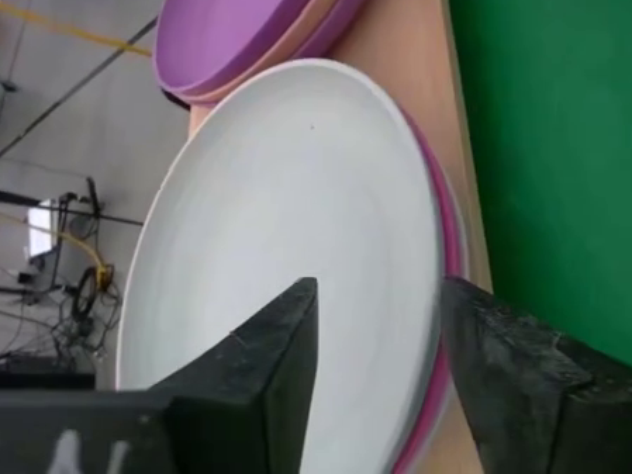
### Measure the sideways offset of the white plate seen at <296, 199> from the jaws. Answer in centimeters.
Probably 3.0 cm left.

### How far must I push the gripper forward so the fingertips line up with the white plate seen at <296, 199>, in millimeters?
Roughly 95 mm ahead of the tips.

